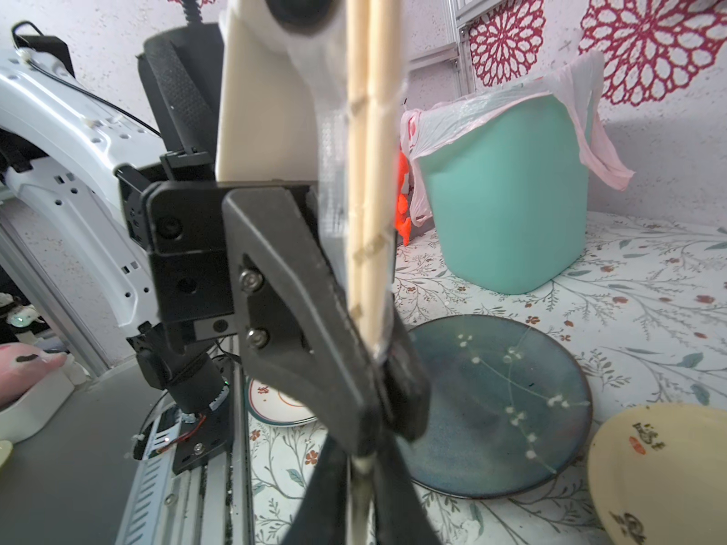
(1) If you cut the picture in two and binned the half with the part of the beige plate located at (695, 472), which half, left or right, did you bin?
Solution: Right.
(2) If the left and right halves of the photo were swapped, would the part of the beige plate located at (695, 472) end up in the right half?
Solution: No.
